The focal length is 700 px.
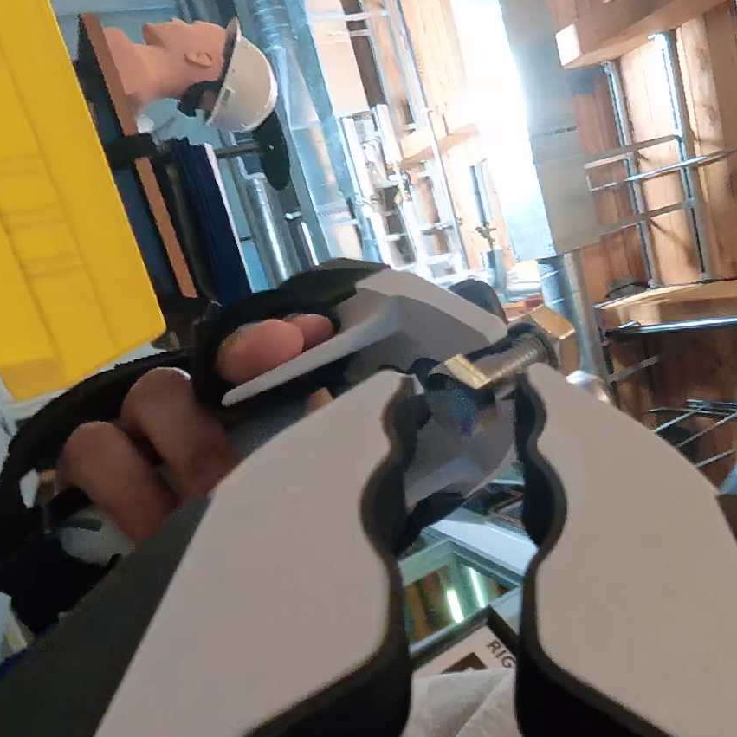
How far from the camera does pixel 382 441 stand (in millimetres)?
105

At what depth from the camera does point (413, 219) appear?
4849 millimetres

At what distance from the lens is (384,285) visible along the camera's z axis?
18.2 cm

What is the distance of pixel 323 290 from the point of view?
0.200 m

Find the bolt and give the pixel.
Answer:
(512, 356)

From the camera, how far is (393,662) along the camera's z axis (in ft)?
0.232

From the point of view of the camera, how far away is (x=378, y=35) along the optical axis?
5.054 meters

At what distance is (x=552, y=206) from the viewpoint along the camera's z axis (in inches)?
112.80

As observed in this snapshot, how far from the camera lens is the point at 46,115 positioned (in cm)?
36.2
